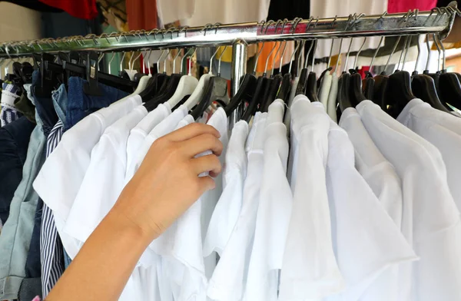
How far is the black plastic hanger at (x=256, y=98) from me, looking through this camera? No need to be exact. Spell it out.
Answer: twenty-nine inches
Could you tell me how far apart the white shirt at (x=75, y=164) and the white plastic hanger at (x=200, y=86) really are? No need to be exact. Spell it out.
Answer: twelve inches
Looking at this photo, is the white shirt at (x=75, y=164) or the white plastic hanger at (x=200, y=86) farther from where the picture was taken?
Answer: the white plastic hanger
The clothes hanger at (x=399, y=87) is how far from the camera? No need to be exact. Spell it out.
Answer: twenty-six inches
